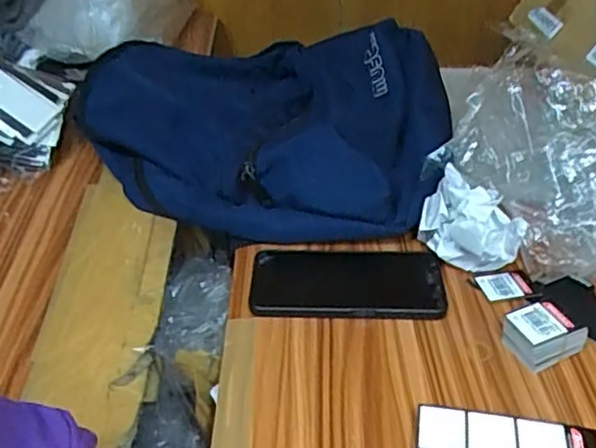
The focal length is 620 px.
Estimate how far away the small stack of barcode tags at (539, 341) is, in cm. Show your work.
Endpoints: (519, 360), (586, 326)
Actual span ≈ 6.0 cm
Span in the image = √((586 − 519)² + (360 − 326)²) = 75 px
Distance from the camera = focal length × actual span / span in the image = 620 × 6.0 / 75 = 49.6 cm
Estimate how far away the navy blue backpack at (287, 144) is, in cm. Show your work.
Endpoints: (89, 139), (450, 106)
Actual span ≈ 40.9 cm
Span in the image = √((450 − 89)² + (139 − 106)²) = 363 px
Distance from the camera = focal length × actual span / span in the image = 620 × 40.9 / 363 = 69.9 cm
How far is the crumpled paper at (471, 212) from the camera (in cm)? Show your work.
Endpoints: (425, 199), (516, 259)
Actual span ≈ 9.8 cm
Span in the image = √((516 − 425)² + (259 − 199)²) = 109 px
Distance from the camera = focal length × actual span / span in the image = 620 × 9.8 / 109 = 55.7 cm
